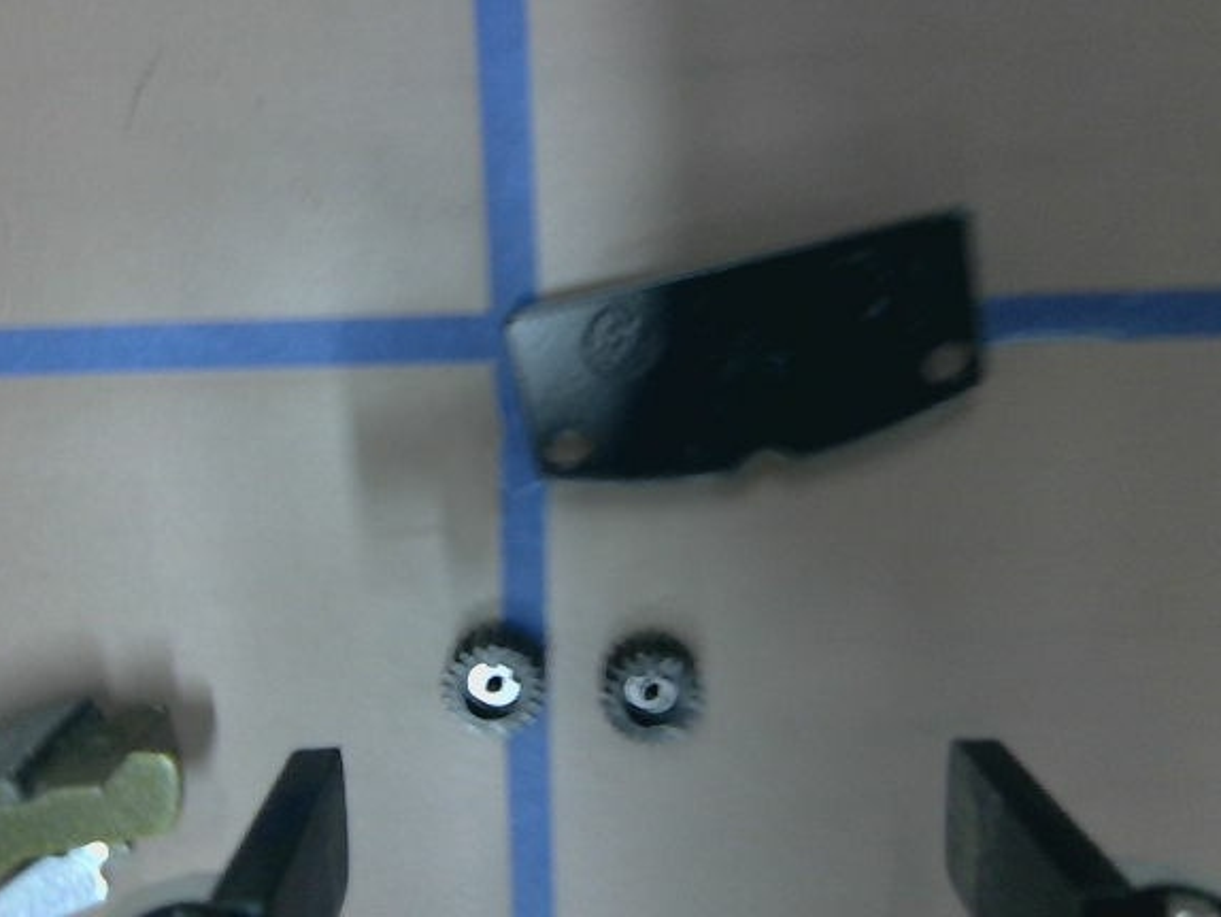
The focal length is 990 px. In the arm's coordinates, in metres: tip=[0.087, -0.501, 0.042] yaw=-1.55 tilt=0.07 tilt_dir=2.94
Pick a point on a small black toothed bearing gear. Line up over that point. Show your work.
Small black toothed bearing gear: pixel (654, 698)
Going straight down, the gripper lands at: (626, 631)
Gap right in the picture ≈ 0.006 m
Gap up in the picture ≈ -0.013 m
Picture right, in the arm's axes = (cos(yaw), sin(yaw)) = (cos(-1.55), sin(-1.55)) = (0.021, -1.000)
Picture up, in the arm's axes = (-sin(yaw), cos(yaw)) = (1.000, 0.021)
Move = gap right × picture right + gap up × picture up = 0.006 × (0.021, -1.000) + (-0.013) × (1.000, 0.021) = (-0.013, -0.006) m
Target = tip + move = (0.087, -0.501) + (-0.013, -0.006) = (0.074, -0.507) m
Length of the move = √((-0.013)² + (-0.006)²) = 0.014 m
Lined up before moving (within 0.02 m)? 0.014 < 0.02, so yes
